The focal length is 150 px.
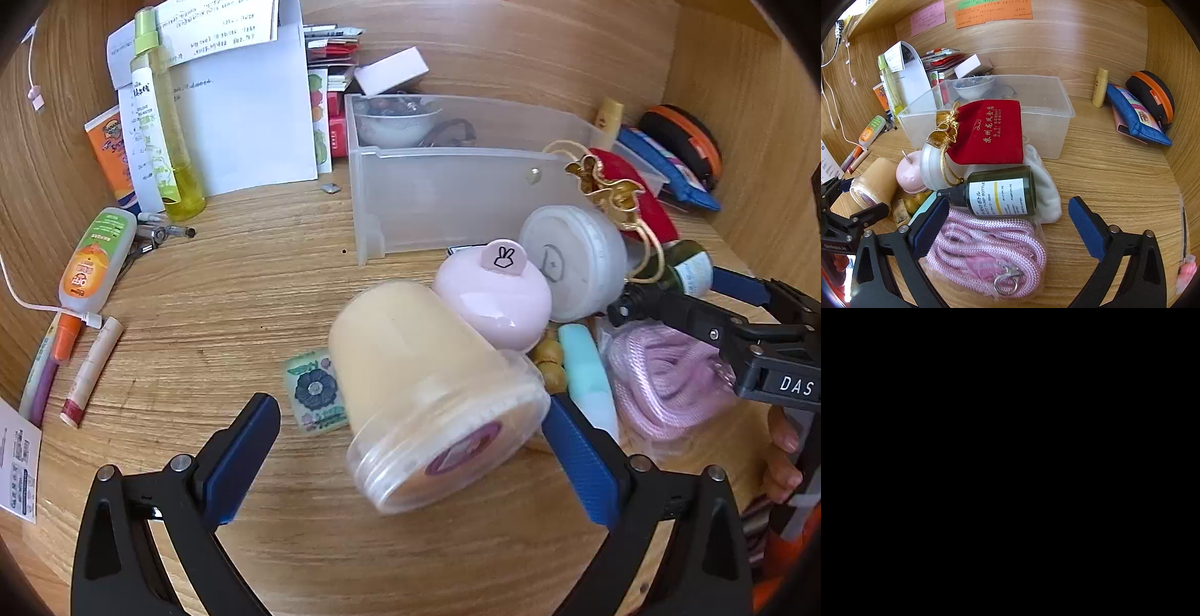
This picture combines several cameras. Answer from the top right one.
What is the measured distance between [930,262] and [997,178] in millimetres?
99

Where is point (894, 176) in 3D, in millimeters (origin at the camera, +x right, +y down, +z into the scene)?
(-160, 26, 158)

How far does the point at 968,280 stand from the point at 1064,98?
0.223 m

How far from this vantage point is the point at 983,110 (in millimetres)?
142

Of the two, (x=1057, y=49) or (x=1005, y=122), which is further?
(x=1057, y=49)

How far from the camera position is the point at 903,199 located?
151 millimetres

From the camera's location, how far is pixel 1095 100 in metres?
0.293

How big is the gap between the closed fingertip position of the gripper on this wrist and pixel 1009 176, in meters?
0.032

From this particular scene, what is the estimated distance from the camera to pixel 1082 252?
0.106 metres

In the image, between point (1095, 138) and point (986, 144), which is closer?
point (986, 144)

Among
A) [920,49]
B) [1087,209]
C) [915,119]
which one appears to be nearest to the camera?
[1087,209]

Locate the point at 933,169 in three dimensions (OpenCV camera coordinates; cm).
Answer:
(-7.5, 1.3, 13.3)

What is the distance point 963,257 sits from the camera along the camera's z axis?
99 mm

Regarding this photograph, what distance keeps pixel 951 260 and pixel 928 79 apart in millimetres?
373

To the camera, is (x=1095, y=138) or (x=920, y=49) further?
(x=920, y=49)

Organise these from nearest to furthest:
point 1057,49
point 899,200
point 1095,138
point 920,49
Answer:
point 899,200 < point 1095,138 < point 1057,49 < point 920,49

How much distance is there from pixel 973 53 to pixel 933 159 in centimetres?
34.6

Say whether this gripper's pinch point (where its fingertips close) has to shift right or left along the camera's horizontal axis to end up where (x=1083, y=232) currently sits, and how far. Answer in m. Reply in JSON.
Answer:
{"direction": "right", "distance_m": 0.047}

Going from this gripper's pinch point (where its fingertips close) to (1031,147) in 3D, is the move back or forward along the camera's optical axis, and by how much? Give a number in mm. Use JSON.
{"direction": "forward", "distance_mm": 32}

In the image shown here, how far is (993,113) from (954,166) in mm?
64

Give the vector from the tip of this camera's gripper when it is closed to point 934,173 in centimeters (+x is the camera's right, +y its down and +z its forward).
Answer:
(-7.5, -2.0, 0.5)

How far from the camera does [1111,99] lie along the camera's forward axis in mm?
253

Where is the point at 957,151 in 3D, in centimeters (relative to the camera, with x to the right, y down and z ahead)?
(-4.4, -0.5, 12.4)

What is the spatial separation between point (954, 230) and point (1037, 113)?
0.474 ft

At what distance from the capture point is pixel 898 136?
0.921 ft

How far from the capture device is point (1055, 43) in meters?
0.261

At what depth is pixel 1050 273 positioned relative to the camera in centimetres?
9.7
